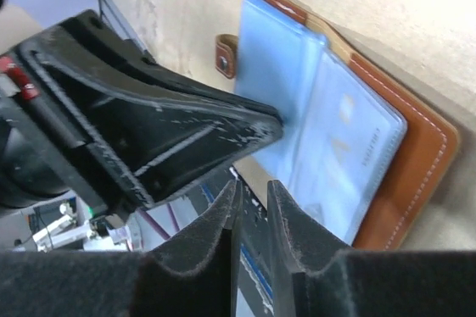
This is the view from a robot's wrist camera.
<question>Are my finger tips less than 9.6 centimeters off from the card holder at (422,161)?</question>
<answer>Yes.</answer>
